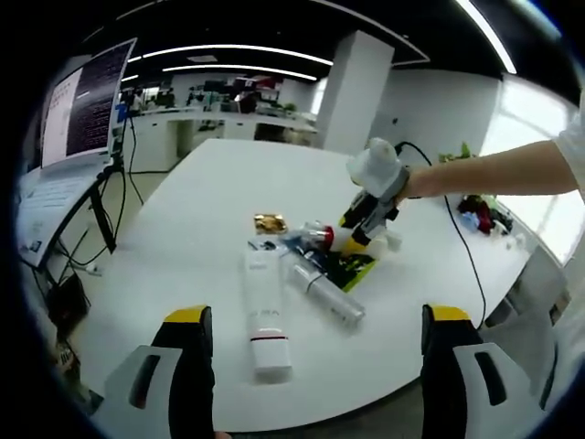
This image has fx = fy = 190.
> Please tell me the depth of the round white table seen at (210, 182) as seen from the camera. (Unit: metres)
~0.477 metres
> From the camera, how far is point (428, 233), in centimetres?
~53.1 centimetres
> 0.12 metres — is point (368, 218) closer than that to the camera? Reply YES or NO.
NO
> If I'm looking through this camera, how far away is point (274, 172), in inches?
~24.8 inches
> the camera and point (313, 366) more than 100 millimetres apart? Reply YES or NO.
YES
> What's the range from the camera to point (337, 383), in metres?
~0.162 metres
